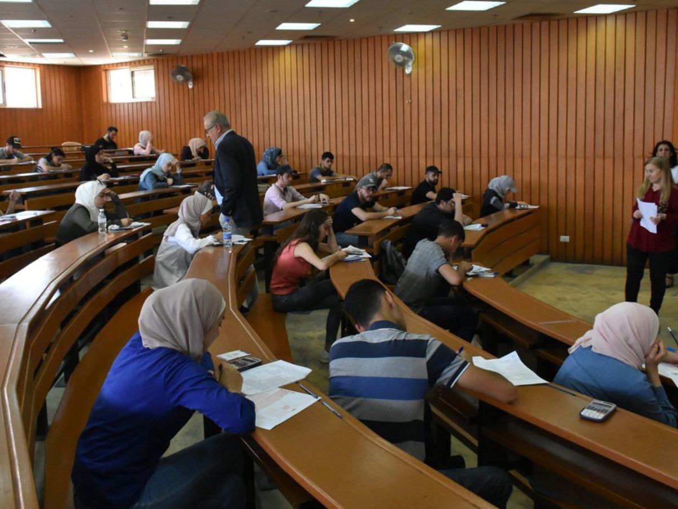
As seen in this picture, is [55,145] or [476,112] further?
[55,145]

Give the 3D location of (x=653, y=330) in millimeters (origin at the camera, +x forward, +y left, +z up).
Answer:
(2716, -1198, -288)

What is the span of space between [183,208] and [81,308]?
154 centimetres

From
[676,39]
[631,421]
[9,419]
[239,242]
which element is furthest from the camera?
[676,39]

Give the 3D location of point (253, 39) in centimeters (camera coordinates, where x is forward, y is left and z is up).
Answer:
(1178, 144, 364)

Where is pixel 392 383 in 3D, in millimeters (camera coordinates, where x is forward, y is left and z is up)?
(2436, -187, -447)

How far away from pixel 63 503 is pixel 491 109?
9.34 m

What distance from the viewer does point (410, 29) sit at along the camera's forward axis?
423 inches

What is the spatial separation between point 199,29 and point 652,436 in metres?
10.0

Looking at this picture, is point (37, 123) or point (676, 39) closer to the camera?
point (676, 39)

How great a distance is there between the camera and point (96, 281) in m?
4.16

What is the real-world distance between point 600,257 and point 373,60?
478 centimetres

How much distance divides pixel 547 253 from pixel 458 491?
885 centimetres

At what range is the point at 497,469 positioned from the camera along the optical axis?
246 centimetres

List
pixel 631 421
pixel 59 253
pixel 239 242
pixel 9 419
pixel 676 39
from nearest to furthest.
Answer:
pixel 9 419 → pixel 631 421 → pixel 59 253 → pixel 239 242 → pixel 676 39

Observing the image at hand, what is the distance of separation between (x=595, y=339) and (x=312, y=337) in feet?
10.6

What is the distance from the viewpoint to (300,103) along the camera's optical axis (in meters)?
12.6

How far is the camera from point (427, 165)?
1137 centimetres

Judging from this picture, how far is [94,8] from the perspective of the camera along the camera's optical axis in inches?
363

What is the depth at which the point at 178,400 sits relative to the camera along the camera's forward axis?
2244 millimetres

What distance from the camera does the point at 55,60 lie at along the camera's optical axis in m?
14.6

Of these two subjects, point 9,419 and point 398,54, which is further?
point 398,54

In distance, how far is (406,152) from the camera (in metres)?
11.5
